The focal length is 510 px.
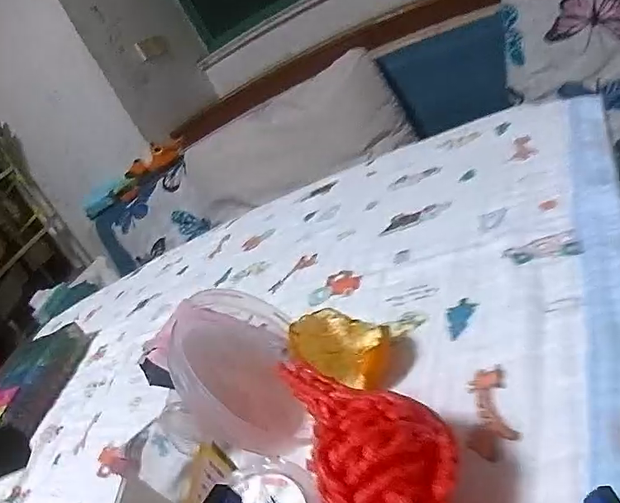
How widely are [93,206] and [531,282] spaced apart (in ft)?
6.182

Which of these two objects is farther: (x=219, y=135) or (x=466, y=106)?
(x=219, y=135)

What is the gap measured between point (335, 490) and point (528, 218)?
0.235m

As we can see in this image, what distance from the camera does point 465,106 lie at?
1187mm

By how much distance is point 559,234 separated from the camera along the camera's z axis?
27.9 cm

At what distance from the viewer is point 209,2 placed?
214.3 cm

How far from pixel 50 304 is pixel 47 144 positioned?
65.8cm

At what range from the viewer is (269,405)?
0.233 meters

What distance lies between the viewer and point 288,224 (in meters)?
0.557

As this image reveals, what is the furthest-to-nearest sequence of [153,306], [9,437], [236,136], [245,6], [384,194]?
1. [245,6]
2. [236,136]
3. [153,306]
4. [384,194]
5. [9,437]

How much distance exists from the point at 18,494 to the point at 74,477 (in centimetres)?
12.3

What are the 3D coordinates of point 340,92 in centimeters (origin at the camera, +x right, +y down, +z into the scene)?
(6.0, -39.0, 120.4)

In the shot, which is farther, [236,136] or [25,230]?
[25,230]

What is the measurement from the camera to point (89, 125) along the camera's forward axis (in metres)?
1.793

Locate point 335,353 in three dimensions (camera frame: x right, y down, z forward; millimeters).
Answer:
(13, 53, 261)

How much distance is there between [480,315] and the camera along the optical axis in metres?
0.257

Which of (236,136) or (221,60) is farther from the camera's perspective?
(221,60)

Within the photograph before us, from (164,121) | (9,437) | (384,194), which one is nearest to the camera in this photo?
(9,437)

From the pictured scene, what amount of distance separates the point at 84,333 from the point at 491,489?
614 millimetres

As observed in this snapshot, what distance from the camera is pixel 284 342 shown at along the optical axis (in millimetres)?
267

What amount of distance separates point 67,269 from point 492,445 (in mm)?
2343

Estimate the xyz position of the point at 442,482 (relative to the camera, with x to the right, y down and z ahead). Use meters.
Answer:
(0.041, 0.073, 0.146)

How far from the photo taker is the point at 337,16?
188.5cm
